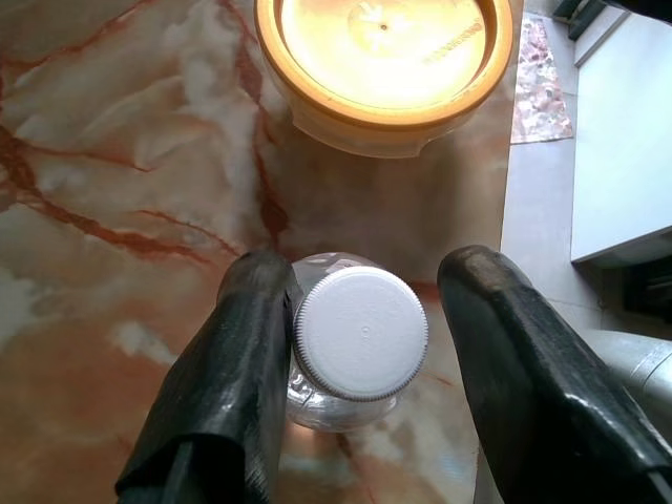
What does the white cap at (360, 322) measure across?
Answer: Maybe 2.8 centimeters.
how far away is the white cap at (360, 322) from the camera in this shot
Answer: That's 8.9 centimeters.
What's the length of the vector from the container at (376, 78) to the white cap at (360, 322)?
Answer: Best guess: 15.5 centimeters.
